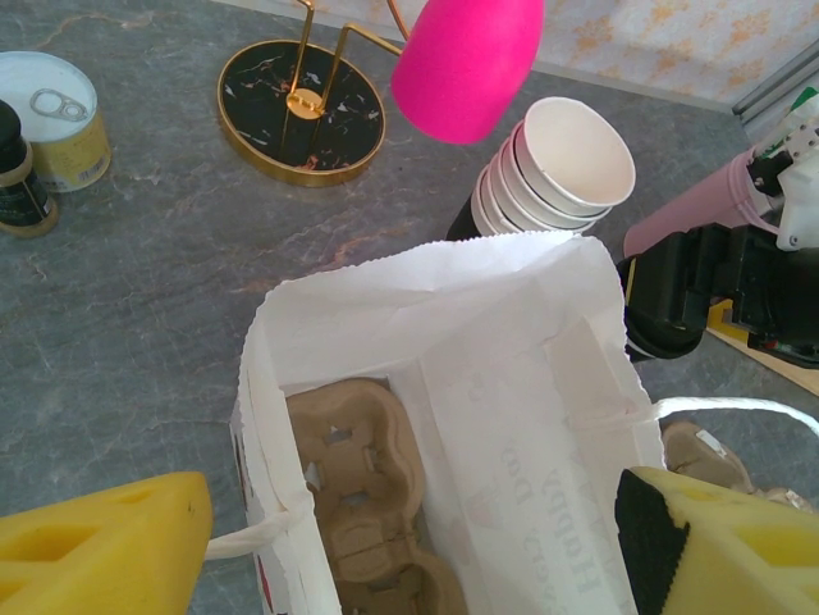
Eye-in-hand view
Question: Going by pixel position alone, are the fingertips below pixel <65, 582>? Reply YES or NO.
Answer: NO.

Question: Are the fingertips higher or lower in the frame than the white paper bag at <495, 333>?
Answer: The fingertips are lower in the frame.

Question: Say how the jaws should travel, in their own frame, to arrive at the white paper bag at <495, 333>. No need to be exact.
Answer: Go 0.04 m to the right, 0.04 m down and 0.14 m forward.

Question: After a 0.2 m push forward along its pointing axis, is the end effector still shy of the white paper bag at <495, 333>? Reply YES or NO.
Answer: NO

